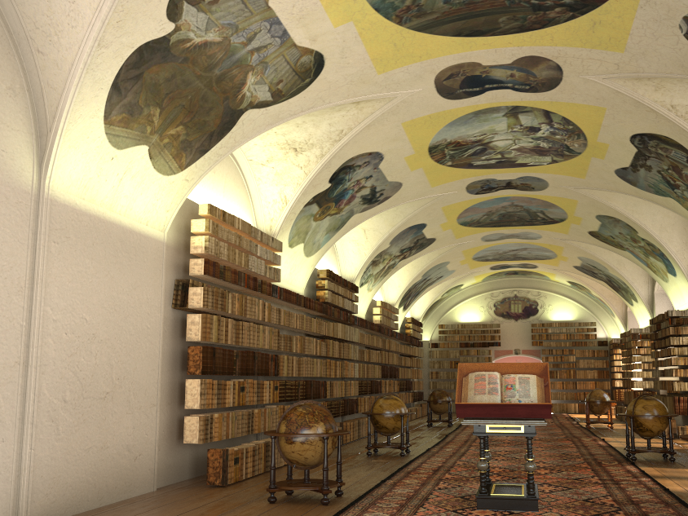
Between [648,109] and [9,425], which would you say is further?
[648,109]

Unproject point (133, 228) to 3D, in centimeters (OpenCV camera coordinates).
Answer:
(-323, -45, 1125)

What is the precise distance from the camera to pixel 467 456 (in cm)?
1610

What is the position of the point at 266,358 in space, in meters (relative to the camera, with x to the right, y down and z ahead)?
(-1.61, 2.10, 15.15)

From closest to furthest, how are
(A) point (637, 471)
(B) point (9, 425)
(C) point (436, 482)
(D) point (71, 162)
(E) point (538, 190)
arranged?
(B) point (9, 425), (D) point (71, 162), (C) point (436, 482), (A) point (637, 471), (E) point (538, 190)

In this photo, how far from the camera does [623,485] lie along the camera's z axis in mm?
11581

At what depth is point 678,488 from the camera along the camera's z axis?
11349 mm

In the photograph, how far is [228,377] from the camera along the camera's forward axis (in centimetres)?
1481

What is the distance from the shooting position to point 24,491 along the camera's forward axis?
8.62 metres

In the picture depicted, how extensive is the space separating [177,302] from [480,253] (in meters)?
21.4

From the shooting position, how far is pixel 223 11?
9.79 m

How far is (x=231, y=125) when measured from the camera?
12238mm

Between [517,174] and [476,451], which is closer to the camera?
[476,451]

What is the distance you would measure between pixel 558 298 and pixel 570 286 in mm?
913

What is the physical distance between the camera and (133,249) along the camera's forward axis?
11232mm

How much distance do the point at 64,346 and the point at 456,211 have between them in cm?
1648

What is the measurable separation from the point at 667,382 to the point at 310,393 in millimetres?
11668

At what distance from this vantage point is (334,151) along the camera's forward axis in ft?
50.9

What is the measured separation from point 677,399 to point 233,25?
17.4 metres

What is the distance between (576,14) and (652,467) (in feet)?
29.2

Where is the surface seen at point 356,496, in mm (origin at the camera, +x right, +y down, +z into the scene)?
(190, 3590, 10792)

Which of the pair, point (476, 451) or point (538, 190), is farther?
point (538, 190)

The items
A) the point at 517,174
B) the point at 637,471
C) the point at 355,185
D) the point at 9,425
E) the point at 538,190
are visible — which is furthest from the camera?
the point at 538,190
